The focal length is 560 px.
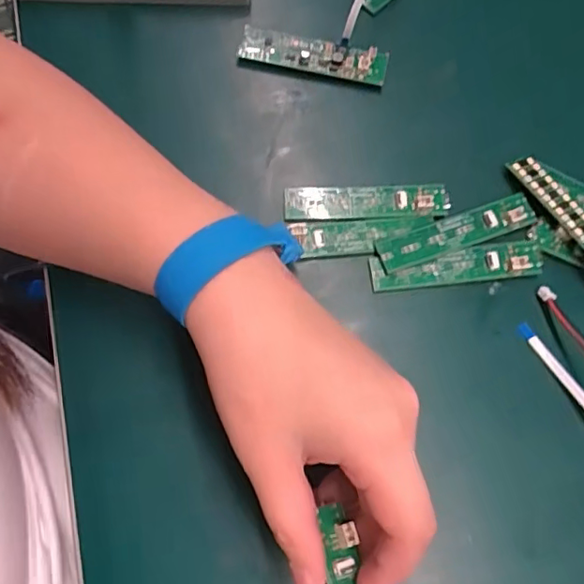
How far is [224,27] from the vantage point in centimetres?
32.3

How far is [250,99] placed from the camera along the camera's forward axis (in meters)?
0.313

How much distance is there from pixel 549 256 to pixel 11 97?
26.4 cm

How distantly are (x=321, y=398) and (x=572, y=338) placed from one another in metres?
0.154

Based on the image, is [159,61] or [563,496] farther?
[159,61]

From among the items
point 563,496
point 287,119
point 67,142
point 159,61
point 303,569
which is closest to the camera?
point 303,569

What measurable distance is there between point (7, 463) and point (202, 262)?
0.143m

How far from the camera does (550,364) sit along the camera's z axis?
28.0cm

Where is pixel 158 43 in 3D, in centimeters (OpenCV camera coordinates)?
(-8.3, -15.2, 33.5)

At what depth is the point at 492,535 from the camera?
0.256 meters

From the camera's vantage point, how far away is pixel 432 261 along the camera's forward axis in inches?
11.23

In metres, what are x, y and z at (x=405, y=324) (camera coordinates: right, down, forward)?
(0.055, 0.016, 0.281)

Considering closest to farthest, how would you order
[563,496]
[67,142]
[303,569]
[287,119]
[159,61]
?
[303,569] < [67,142] < [563,496] < [287,119] < [159,61]

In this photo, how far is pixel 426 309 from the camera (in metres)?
0.283

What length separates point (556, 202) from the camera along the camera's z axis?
0.290 m

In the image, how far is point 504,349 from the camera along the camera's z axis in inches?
11.09

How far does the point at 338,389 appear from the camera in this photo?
19.4cm

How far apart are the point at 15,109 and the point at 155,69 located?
0.131 meters

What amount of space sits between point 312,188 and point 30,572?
0.237m

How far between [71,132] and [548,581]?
284 millimetres

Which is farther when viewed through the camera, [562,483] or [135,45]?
[135,45]

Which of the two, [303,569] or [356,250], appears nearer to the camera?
[303,569]

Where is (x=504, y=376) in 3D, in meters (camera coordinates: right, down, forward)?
(0.101, 0.041, 0.279)
